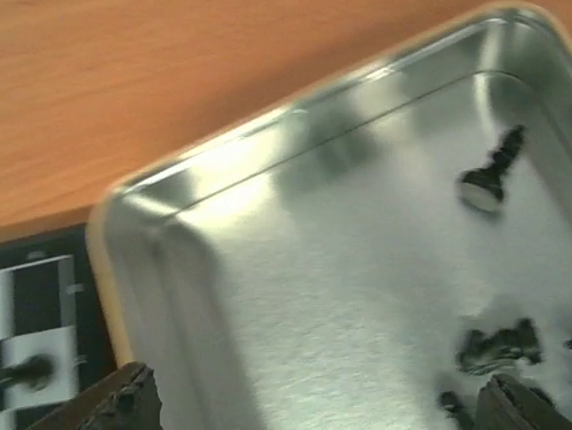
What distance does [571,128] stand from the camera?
19.6 centimetres

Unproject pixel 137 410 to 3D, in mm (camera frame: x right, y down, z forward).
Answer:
(-23, 31, 84)

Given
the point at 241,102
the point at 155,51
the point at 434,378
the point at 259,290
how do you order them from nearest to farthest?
1. the point at 434,378
2. the point at 259,290
3. the point at 241,102
4. the point at 155,51

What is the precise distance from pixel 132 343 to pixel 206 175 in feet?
0.241

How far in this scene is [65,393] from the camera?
0.233 meters

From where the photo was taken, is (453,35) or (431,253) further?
(431,253)

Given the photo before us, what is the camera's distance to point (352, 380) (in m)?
0.215

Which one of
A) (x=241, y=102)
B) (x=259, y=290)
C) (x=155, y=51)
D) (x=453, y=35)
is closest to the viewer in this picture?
(x=453, y=35)

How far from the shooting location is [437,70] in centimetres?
20.6

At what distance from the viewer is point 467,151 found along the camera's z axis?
22.2 cm

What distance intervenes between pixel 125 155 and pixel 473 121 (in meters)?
0.169

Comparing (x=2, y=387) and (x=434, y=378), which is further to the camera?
(x=2, y=387)

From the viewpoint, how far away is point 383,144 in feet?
0.764

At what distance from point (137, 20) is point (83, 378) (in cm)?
18.4

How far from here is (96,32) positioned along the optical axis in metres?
0.293

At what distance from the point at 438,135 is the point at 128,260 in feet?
0.460

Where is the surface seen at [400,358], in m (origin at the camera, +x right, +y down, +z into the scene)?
(0.047, 0.058, 0.212)

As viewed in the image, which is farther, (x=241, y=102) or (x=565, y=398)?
(x=241, y=102)

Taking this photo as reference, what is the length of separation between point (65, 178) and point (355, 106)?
15.8 cm

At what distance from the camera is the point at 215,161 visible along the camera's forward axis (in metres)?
0.213

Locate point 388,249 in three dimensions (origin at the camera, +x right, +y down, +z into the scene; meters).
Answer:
(0.044, 0.015, 0.223)

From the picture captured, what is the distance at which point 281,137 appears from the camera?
21.4 cm

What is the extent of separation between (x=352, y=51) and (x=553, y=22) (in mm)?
100
